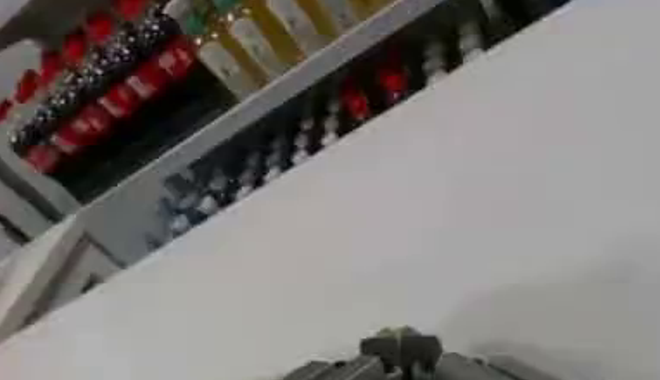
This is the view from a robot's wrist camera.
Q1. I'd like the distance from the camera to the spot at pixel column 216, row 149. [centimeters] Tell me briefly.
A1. About 131.3 centimeters from the camera.

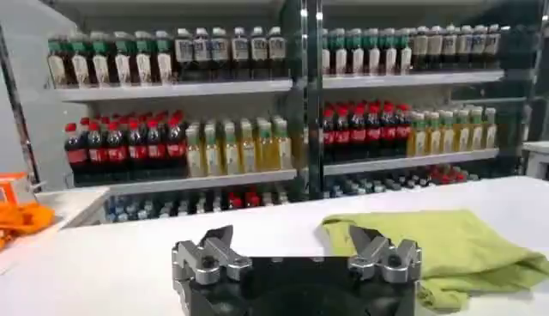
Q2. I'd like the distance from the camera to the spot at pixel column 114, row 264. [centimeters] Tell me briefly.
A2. About 45.1 centimeters from the camera.

